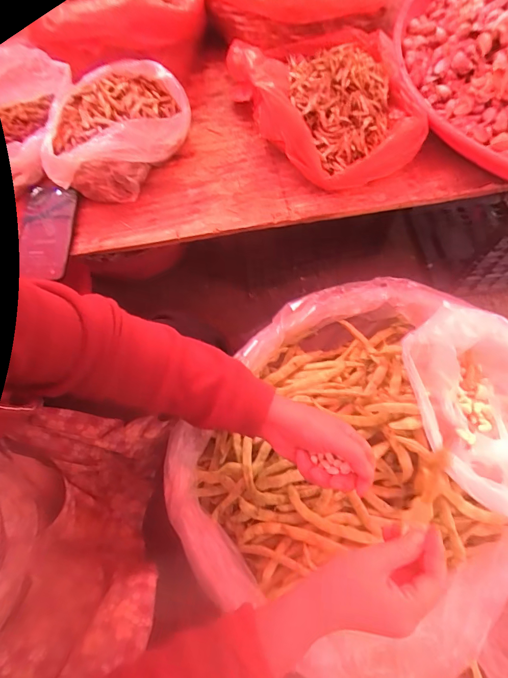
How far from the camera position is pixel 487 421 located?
19.54 inches

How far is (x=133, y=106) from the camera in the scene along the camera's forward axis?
0.628 meters

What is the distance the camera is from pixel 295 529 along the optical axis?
0.516 m

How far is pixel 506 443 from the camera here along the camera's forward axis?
1.494 ft

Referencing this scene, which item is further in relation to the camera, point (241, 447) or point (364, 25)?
point (364, 25)

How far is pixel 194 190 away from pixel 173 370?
1.121 ft

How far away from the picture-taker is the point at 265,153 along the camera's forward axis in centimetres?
65.2

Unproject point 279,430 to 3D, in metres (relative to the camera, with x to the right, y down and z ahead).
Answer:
(0.028, 0.099, 0.421)

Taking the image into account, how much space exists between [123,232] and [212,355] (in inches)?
11.32

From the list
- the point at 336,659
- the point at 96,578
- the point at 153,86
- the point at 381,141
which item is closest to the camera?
the point at 336,659

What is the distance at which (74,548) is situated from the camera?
1.777ft

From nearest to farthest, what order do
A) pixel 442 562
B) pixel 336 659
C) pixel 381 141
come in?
pixel 442 562 < pixel 336 659 < pixel 381 141

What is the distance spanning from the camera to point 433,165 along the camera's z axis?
610 millimetres

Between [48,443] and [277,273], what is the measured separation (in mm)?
718

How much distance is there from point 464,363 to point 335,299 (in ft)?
0.670

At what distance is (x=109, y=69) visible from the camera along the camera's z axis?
0.640 metres

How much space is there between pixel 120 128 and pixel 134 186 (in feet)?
0.272

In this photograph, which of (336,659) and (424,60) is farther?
(424,60)

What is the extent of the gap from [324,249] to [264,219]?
1.549 ft

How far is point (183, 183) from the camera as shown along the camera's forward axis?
0.639 metres

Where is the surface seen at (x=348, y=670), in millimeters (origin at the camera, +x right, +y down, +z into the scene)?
(102, 359, 425)

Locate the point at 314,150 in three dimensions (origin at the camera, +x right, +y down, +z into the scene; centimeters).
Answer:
(9.1, -28.3, 58.8)
